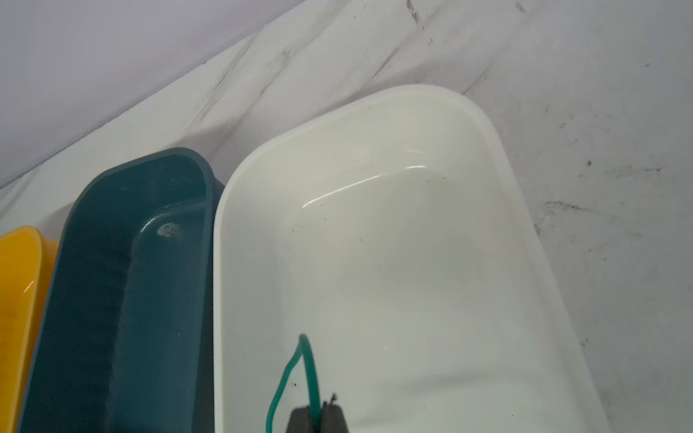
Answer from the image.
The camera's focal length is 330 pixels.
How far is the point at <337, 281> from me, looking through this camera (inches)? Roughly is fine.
9

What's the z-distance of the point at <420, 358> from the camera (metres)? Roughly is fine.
0.20

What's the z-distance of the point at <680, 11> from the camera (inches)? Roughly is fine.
9

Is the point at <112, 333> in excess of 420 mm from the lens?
no

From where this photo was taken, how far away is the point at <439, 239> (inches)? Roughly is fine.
8

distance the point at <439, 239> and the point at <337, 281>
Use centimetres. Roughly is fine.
7

